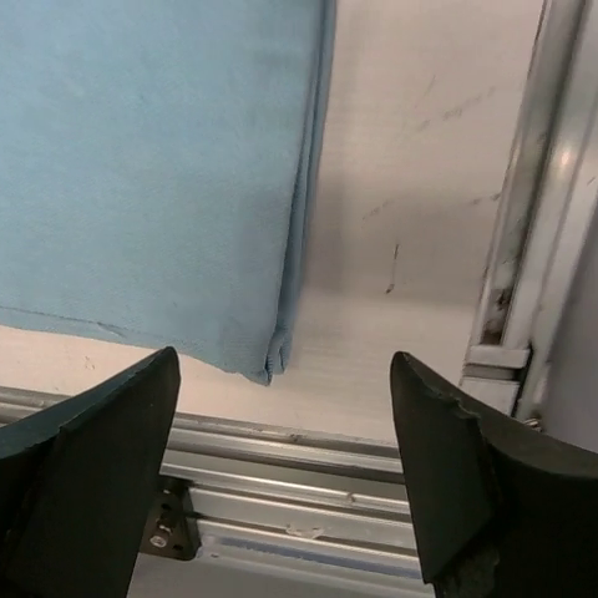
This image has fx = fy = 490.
### Suppose the planner flips the frame vertically. Which side, left or right, holds the trousers seen at [92, 163]?
Left.

### To slide the trousers seen at [92, 163] to the nearest side edge of the photo, which way should it move, right or left?
Left.

